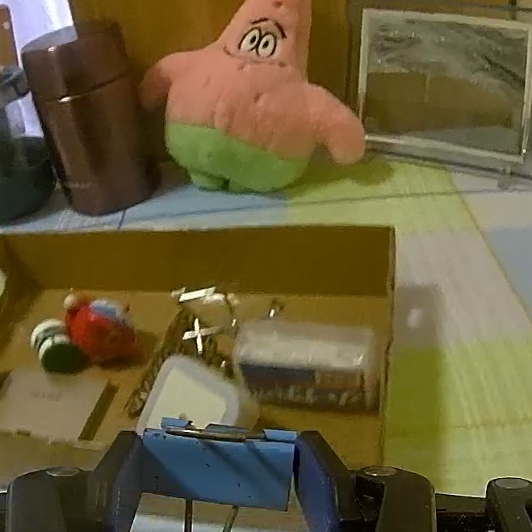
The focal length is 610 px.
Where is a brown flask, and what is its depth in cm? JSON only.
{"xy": [79, 67], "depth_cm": 55.1}
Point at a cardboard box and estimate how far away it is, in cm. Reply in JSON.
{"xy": [334, 275], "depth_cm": 45.2}
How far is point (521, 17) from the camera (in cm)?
49.0
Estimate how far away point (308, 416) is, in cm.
37.2
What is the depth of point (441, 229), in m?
0.515
